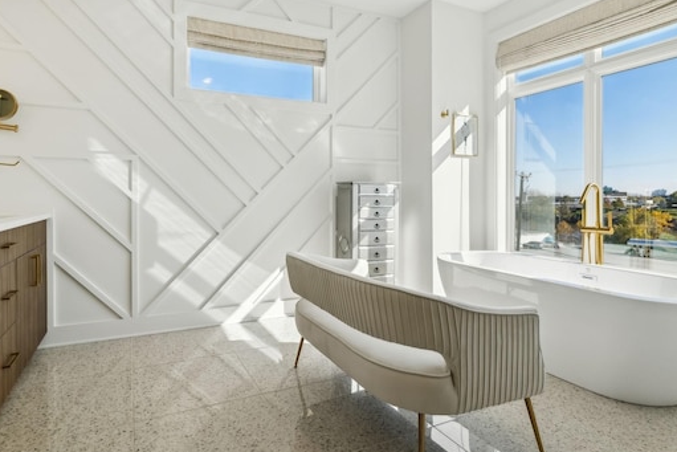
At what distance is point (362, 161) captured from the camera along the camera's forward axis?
13.4 feet

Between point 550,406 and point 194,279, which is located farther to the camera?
point 194,279

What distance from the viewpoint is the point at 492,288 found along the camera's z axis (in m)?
2.78

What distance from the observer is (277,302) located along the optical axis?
3.73m

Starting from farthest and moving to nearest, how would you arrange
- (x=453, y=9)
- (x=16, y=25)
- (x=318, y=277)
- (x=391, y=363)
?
(x=453, y=9) > (x=16, y=25) > (x=318, y=277) > (x=391, y=363)

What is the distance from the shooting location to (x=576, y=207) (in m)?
3.56

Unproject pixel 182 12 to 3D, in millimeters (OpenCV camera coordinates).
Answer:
(-1288, -1756, 3192)

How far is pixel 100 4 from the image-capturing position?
2.91m

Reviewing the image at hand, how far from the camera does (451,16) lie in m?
3.92

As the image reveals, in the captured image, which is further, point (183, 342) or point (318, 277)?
point (183, 342)

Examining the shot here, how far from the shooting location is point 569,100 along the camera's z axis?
3.58m

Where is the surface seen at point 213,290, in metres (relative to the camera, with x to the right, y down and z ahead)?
(-1.06, 0.55, 3.44)

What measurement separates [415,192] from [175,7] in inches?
107

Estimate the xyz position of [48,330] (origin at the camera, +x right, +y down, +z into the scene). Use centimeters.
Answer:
(-209, 75, 288)

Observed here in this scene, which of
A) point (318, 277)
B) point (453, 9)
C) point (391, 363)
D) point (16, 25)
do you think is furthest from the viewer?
point (453, 9)

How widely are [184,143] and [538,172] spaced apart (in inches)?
126

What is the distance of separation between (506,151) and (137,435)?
12.5ft

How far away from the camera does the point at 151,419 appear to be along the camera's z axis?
2.00 meters

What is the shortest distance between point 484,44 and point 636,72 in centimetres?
145

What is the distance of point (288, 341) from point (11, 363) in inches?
66.6

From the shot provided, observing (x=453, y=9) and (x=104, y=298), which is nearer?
(x=104, y=298)

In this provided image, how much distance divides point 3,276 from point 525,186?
13.3ft

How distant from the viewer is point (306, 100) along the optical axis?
3841 millimetres
